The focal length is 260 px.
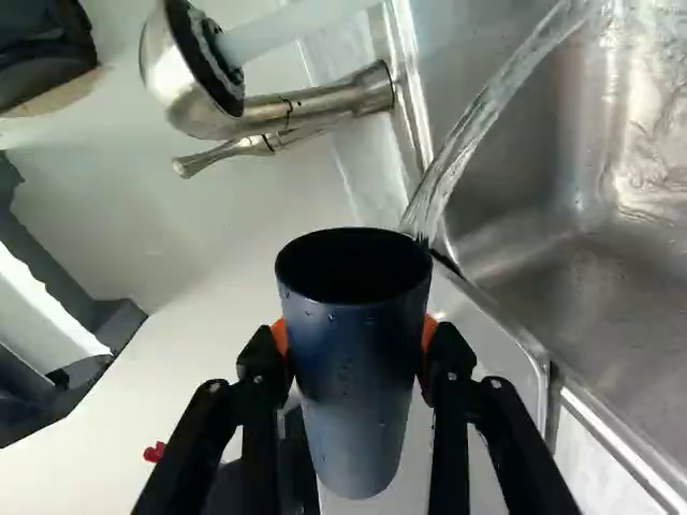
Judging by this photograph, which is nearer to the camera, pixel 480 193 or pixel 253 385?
pixel 253 385

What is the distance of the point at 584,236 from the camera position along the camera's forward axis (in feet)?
1.074

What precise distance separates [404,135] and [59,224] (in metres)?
0.532

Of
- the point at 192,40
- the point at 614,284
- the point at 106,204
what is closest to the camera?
the point at 192,40

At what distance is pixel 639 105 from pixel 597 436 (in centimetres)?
32.6

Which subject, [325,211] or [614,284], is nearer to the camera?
[614,284]

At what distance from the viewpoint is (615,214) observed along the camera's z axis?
30.6 centimetres

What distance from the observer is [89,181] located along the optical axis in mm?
369

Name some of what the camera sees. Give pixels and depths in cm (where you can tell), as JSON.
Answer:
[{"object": "sink", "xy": [557, 215], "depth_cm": 34.4}, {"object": "cup", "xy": [361, 376]}, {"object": "water", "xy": [472, 123]}]

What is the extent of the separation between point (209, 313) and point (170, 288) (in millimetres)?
84

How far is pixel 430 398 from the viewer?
0.132 meters

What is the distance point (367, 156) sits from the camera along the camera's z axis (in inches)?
16.18

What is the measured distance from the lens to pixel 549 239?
33.4cm

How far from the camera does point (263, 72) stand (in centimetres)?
35.9

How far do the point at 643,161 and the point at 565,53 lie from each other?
0.473 feet

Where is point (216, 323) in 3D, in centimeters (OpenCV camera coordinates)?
(-27.7, 11.2, 51.7)

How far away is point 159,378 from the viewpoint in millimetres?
546

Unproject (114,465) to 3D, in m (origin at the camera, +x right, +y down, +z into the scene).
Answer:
(-0.610, 0.502, 0.631)
